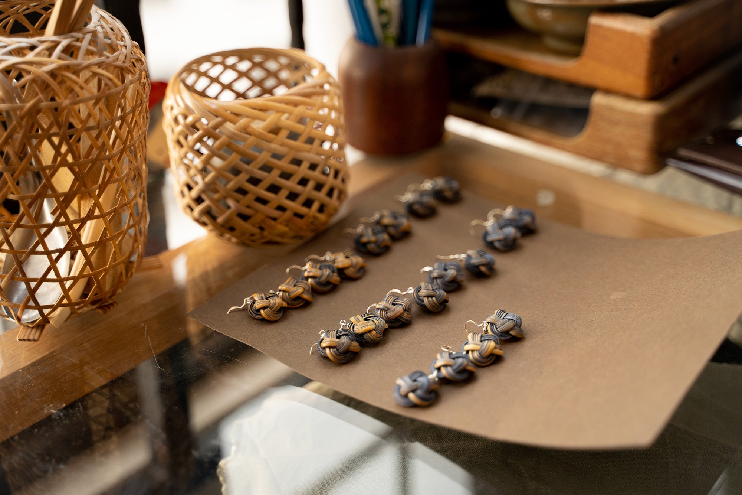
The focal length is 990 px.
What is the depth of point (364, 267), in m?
0.689
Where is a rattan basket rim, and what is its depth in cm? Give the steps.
Pixel: (255, 100)
Opposite edges: (169, 85), (328, 72)
Size in pixels = sqrt((328 - 169)^2 + (85 - 72)^2) = 160 px
Physical size: about 10.5 cm
Distance from the camera = focal length * physical size / size in pixels = 990 * 10.5 / 160 = 65.0 cm
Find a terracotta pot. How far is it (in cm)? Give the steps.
Pixel: (394, 97)
Opposite edges: (376, 48), (411, 152)
Size in pixels = sqrt((411 - 376)^2 + (152 - 48)^2) = 110 px
Physical size: about 9.1 cm
Distance from the camera = focal length * physical size / size in pixels = 990 * 9.1 / 110 = 81.9 cm
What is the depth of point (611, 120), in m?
0.776
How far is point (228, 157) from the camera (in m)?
0.647
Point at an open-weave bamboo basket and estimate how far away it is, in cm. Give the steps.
Pixel: (256, 145)
Opposite edges: (224, 51), (291, 241)
Size in pixels = sqrt((291 - 224)^2 + (241 - 51)^2) = 201 px
Physical size: about 13.6 cm
Distance from the camera = focal length * physical size / size in pixels = 990 * 13.6 / 201 = 67.0 cm
